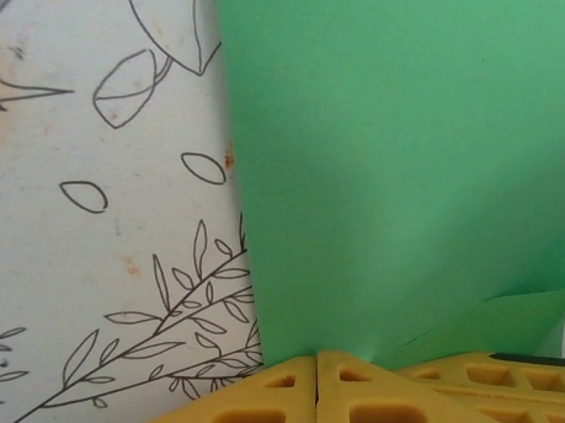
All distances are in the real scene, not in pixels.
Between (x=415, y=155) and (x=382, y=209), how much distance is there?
11mm

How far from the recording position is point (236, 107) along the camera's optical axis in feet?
0.217

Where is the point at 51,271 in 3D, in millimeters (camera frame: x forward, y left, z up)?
(63, 30, -8)

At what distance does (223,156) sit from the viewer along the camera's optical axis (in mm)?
69

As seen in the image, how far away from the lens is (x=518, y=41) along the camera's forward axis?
0.282 ft

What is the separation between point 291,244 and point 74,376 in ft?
0.122

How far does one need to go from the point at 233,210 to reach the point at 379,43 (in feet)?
0.110

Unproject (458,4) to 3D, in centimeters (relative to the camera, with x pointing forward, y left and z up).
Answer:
(7.6, -2.8, 3.4)

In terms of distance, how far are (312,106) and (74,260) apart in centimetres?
3.8

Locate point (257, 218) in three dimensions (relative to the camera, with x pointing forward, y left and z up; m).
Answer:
(0.075, 0.004, -0.001)

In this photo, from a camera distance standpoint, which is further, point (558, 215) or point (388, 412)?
point (558, 215)

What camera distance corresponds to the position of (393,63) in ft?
0.243

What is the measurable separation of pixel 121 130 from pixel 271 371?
0.047 m

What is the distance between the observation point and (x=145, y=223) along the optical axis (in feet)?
0.220

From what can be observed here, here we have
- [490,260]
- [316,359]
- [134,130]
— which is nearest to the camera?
[134,130]

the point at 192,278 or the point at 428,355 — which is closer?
the point at 192,278

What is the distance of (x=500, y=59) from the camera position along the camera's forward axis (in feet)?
0.280

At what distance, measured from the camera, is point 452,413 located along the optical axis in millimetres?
67

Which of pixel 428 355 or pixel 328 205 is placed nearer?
pixel 328 205

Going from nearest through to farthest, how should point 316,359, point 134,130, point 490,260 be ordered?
point 134,130 → point 316,359 → point 490,260

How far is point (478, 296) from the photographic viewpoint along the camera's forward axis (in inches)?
4.50

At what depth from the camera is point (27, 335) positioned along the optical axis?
65 millimetres
